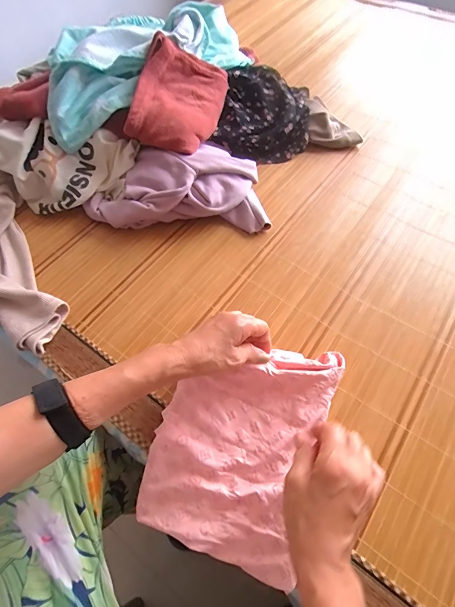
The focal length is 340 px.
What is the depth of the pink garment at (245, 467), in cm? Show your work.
Endpoints: (329, 352), (274, 588)
Physical size ~ 29.9 cm
Apparent size = sqrt((329 - 274)**2 + (588 - 352)**2) = 242 px
Depth = focal length * physical size / apparent size = 340 * 29.9 / 242 = 42.0 cm
